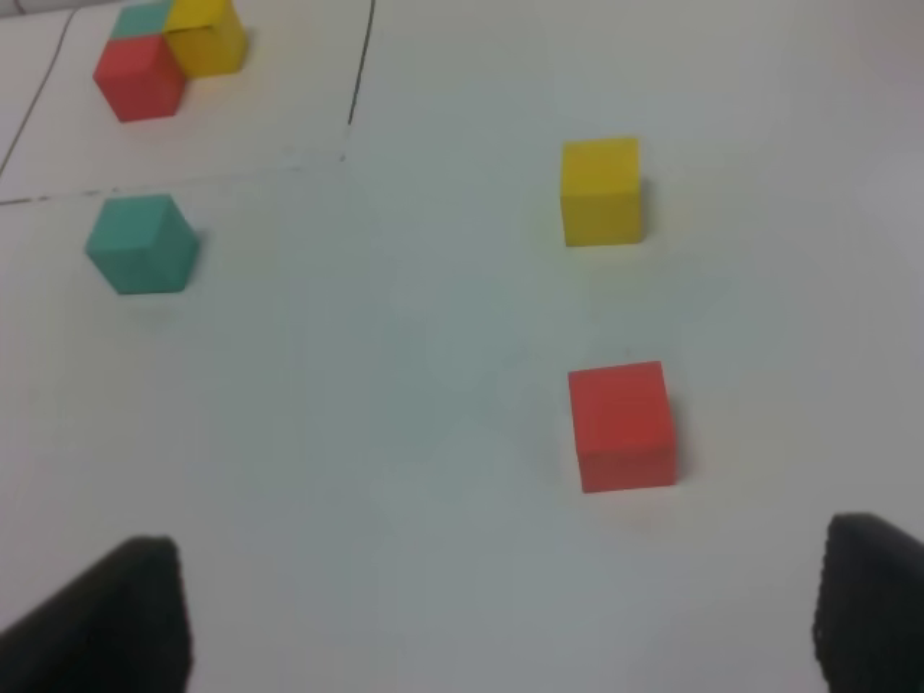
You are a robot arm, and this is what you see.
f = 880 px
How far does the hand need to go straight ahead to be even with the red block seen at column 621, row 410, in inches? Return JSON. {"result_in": 9.0}
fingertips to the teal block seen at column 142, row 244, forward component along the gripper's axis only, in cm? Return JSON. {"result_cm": 37.3}
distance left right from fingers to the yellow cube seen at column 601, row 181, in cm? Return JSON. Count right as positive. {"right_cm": 7.7}
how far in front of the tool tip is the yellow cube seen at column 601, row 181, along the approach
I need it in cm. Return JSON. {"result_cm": 34.5}
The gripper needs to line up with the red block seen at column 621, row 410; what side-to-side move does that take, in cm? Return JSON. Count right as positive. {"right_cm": 7.0}
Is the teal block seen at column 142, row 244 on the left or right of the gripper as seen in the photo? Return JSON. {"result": "left"}
